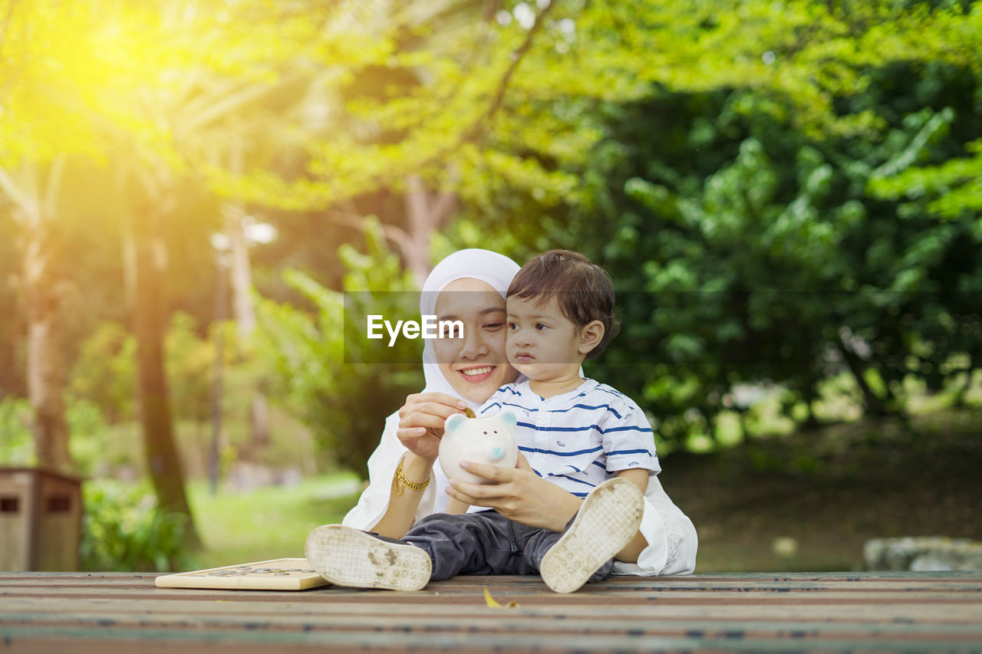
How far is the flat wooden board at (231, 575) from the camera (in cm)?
172.2
